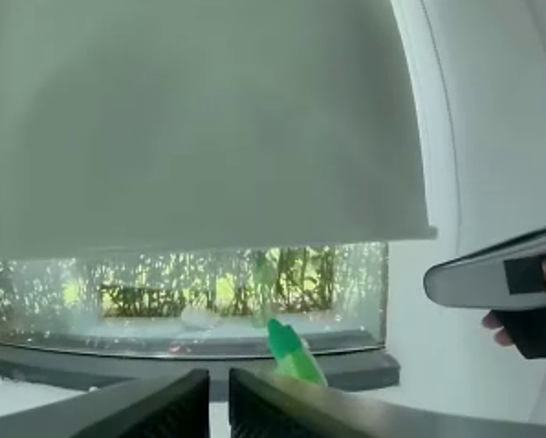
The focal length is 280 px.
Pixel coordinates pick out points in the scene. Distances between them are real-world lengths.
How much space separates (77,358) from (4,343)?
9.96 inches

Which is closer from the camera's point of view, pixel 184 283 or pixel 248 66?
pixel 248 66

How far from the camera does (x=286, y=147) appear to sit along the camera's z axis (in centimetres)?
35.3

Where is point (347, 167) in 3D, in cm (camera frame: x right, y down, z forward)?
(9.7, -6.7, 36.0)

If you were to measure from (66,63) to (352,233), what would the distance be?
488 mm

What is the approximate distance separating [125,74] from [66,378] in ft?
1.920

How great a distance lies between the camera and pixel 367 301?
583 millimetres

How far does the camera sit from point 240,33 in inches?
13.59

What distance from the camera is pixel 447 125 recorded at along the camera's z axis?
1.142ft

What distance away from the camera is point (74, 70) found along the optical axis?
12.79 inches

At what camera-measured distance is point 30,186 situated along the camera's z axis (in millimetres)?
324

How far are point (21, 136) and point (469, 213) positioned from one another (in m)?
0.660

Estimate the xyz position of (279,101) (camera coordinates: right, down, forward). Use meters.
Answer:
(0.011, -0.153, 0.352)

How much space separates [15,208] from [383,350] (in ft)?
2.392

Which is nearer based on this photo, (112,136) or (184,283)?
(112,136)

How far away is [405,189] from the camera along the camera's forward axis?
368 mm

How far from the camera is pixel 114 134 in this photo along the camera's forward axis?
33.4 cm

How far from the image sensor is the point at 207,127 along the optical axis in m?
0.345

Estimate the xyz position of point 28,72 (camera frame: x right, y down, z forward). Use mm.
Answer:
(-383, -250, 317)

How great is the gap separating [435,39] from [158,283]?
83.0 centimetres

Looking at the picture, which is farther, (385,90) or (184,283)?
(184,283)
